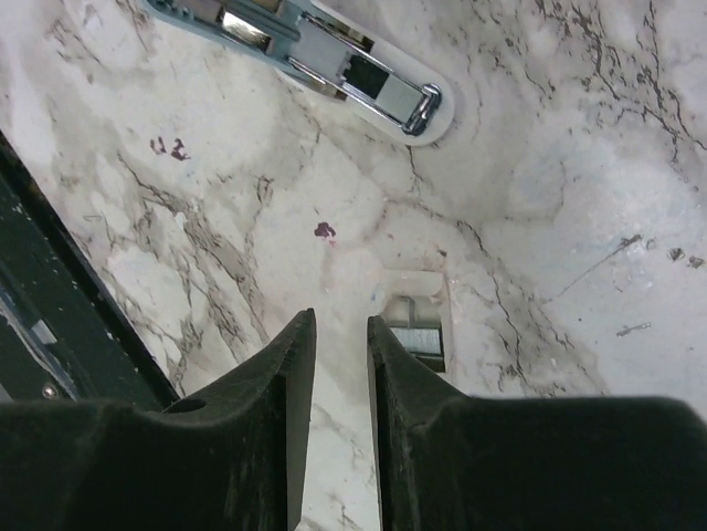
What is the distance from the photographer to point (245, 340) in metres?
0.231

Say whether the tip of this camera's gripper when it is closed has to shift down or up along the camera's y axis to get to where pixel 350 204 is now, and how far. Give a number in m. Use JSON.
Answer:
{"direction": "up", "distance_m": 0.047}

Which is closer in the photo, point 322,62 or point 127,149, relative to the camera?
point 322,62

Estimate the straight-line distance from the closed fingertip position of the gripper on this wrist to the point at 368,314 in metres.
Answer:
0.057

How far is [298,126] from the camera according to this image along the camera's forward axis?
182mm

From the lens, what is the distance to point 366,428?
0.229m

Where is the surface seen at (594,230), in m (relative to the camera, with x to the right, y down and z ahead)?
(0.090, -0.014, 0.163)

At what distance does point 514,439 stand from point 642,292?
0.168 metres

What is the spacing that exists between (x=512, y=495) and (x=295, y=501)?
10.2 cm

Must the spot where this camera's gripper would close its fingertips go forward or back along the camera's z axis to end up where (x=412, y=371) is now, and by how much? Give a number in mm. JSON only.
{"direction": "back", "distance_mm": 56}

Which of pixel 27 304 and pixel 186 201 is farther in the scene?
pixel 27 304

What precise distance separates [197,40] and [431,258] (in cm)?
13.6

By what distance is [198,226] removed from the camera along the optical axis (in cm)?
21.5

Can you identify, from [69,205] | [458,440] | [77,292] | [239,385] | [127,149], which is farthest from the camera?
[77,292]

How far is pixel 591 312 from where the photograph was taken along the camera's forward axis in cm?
17.4

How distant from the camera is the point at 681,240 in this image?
0.156 metres

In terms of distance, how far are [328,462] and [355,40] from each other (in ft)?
0.700

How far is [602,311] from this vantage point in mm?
173

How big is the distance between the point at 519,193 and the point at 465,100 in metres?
0.041

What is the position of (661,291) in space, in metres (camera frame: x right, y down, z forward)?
(0.117, 0.009, 0.164)

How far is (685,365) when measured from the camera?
0.561ft

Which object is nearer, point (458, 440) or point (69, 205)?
point (458, 440)

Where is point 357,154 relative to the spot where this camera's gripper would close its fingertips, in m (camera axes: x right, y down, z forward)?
(0.006, -0.067, 0.030)

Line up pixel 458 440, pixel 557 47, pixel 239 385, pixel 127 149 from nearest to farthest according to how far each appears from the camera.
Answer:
pixel 458 440
pixel 239 385
pixel 557 47
pixel 127 149

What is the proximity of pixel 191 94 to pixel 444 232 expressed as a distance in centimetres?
12.7

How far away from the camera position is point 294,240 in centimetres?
20.2

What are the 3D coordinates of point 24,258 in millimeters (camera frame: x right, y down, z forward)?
(-201, -6, 259)
